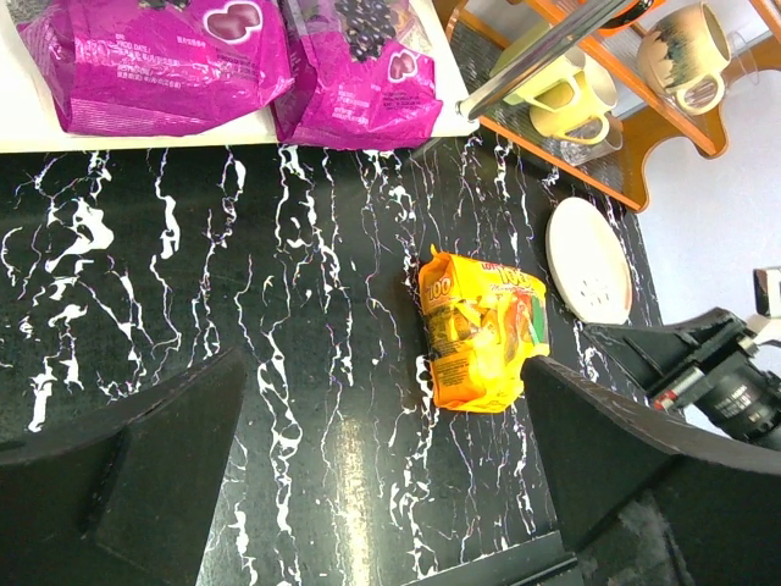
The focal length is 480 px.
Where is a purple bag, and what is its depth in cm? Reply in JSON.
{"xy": [131, 67], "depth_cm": 24.8}
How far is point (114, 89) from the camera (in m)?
0.251
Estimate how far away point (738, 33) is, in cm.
72.1
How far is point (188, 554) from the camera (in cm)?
10.7
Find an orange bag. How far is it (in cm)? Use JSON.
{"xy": [483, 308], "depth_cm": 45.9}
